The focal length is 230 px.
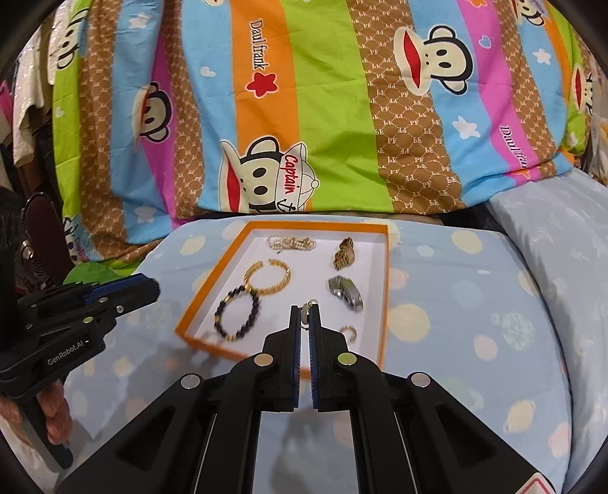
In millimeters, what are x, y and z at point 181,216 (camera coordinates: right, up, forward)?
(-324, 102, 547)

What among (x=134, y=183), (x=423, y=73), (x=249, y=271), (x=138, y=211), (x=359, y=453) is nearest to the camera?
(x=359, y=453)

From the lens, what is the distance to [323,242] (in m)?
0.337

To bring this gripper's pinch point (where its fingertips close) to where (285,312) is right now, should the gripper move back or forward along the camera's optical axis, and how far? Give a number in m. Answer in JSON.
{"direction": "forward", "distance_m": 0.129}

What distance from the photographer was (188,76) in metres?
0.403

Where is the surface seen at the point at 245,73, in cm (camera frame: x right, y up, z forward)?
(-13.1, 39.9, 38.8)

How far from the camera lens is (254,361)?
0.076 m

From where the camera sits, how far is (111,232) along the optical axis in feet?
1.539

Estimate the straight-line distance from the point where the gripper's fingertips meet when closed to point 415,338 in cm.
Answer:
13.8

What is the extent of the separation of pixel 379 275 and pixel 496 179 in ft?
1.035

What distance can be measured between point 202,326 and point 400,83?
1.825 feet

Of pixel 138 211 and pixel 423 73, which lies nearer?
pixel 423 73

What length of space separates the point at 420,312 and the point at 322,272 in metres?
0.129

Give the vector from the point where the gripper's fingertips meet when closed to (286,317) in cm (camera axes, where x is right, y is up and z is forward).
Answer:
(-2.2, -3.1, 12.4)

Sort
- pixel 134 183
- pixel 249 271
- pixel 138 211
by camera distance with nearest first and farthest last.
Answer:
pixel 249 271 < pixel 134 183 < pixel 138 211

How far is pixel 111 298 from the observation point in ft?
0.373

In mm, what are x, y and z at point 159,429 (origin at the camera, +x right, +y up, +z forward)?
(-43, -52, 45)

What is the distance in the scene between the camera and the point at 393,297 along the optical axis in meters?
0.246

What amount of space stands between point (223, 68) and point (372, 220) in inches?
18.27

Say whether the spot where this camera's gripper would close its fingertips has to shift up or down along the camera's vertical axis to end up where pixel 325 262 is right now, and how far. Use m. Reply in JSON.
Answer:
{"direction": "up", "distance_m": 0.028}

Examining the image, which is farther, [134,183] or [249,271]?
[134,183]

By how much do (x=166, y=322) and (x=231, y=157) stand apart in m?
0.337

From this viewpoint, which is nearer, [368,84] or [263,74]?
[368,84]

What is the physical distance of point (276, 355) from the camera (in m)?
0.084

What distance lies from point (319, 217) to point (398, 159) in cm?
20.3

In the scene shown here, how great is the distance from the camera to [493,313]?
0.642 ft

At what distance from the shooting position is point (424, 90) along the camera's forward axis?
0.358m
